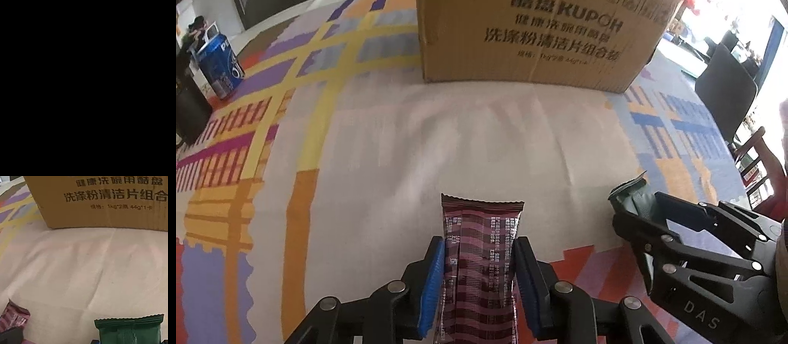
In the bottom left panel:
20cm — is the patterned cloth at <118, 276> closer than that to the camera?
Yes
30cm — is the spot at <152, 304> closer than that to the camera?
Yes
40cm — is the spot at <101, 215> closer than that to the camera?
Yes
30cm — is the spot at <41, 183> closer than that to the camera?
Yes
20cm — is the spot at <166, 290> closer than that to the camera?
Yes
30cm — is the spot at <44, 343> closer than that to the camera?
Yes
